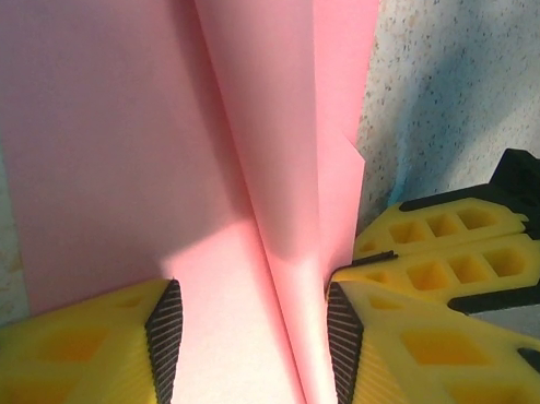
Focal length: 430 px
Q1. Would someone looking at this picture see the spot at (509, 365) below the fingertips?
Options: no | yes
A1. yes

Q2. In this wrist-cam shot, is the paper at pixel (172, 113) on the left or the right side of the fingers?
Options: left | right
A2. left

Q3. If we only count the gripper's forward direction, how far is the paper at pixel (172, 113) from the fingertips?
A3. 0.9 centimeters

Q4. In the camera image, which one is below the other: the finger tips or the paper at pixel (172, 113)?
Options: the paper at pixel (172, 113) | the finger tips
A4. the finger tips

